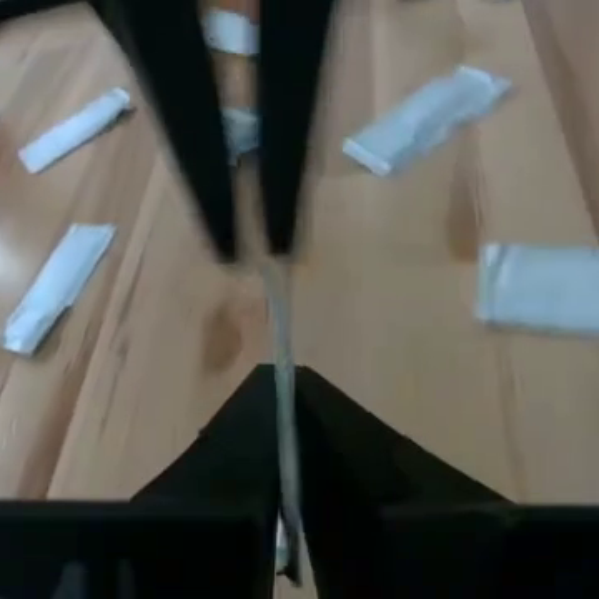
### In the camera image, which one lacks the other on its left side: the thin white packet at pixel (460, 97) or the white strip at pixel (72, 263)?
the white strip

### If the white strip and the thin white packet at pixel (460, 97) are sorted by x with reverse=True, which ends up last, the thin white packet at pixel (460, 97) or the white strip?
the white strip

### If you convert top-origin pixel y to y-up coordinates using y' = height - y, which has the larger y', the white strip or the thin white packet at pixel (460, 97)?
the thin white packet

